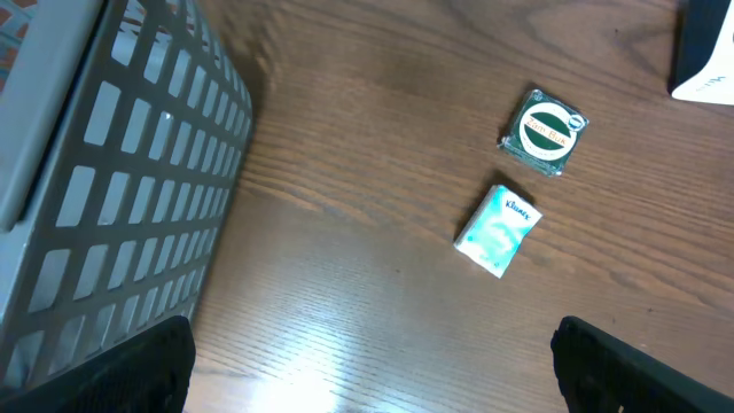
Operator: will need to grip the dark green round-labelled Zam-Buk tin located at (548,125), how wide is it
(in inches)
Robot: approximately 2.5 in
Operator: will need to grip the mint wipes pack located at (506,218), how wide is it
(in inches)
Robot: approximately 1.9 in
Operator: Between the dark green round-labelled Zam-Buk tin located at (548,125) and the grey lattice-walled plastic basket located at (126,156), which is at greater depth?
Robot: the dark green round-labelled Zam-Buk tin
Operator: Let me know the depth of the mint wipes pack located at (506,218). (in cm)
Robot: approximately 34.8 cm
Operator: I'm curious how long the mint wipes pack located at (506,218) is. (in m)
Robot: approximately 0.072 m
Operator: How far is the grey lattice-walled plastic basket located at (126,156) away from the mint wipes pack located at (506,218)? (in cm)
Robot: approximately 30.0 cm
